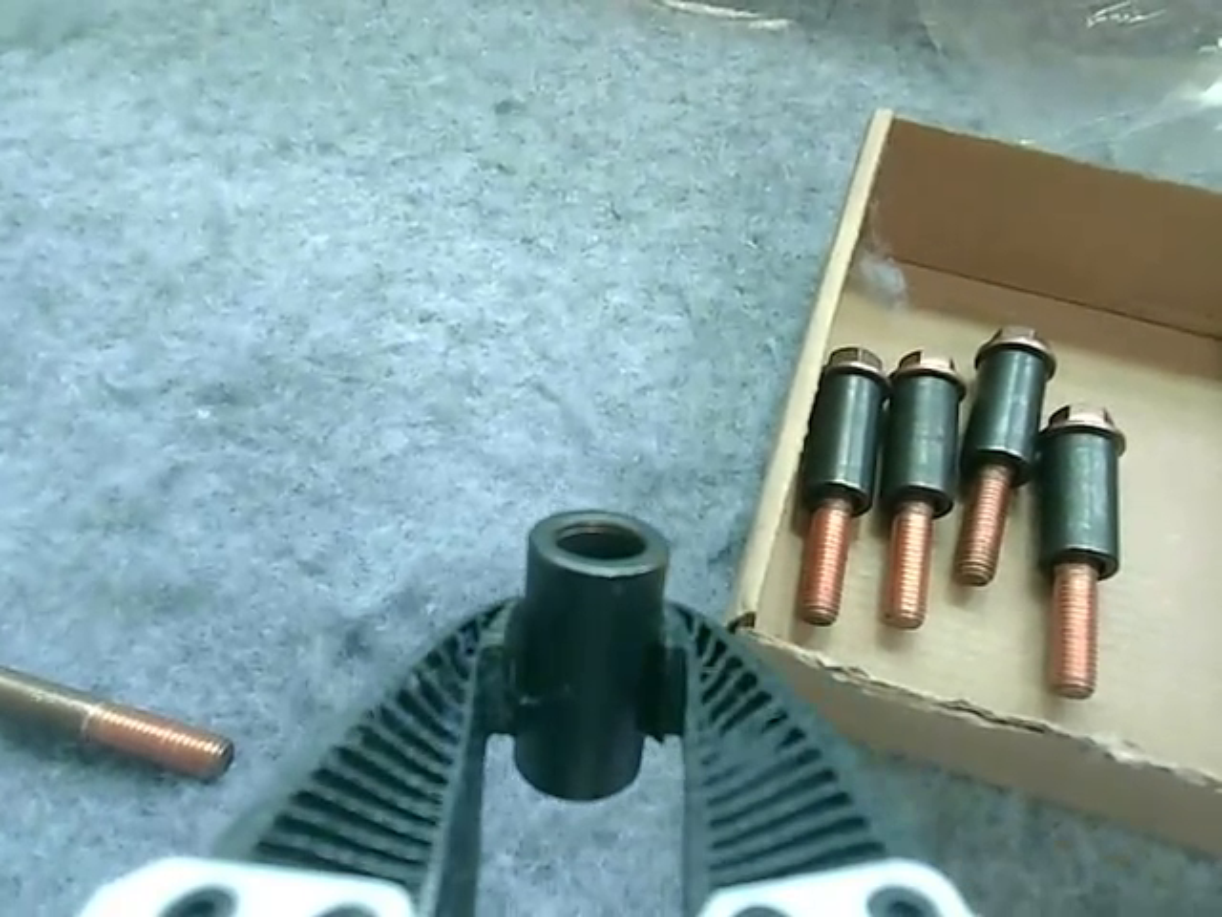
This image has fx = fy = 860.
### What's the depth to the black sleeve? Round it.
Depth: 5 inches.

### would the black sleeve be more than 0.34 inches across
yes

